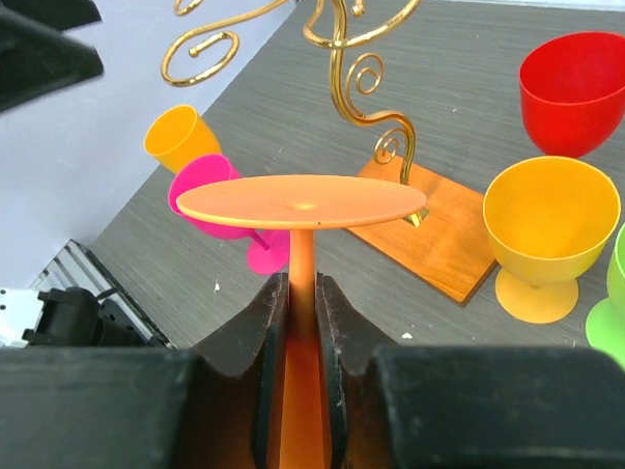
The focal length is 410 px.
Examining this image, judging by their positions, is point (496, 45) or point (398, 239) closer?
point (398, 239)

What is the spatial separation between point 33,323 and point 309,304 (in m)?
0.462

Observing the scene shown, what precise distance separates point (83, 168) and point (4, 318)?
388 millimetres

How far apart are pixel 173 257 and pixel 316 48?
0.468m

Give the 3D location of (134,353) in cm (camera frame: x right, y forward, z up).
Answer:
(-1.5, 3.4, -1.0)

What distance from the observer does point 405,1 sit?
0.725m

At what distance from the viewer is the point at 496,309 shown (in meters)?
0.420

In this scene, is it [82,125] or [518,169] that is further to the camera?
[82,125]

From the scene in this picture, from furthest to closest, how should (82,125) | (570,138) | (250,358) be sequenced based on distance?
(82,125) > (570,138) > (250,358)

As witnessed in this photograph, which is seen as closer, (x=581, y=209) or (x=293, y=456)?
(x=293, y=456)

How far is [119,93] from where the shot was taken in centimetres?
74.4

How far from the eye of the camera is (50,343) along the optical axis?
0.460 metres

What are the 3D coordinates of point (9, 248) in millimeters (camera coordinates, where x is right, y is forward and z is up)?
(-546, 720, -25)

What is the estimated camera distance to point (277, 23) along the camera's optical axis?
91.9 cm

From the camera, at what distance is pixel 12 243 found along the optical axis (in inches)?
28.35

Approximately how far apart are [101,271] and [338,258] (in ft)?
1.454

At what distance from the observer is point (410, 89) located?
2.024 ft

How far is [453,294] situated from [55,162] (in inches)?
27.45

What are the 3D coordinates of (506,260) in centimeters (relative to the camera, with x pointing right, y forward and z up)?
(14.5, 30.5, -2.0)

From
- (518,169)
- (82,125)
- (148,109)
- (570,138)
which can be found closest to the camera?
(518,169)

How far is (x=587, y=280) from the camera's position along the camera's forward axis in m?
0.399

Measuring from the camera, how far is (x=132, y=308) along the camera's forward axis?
63.2 centimetres

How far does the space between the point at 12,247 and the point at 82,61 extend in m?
0.693
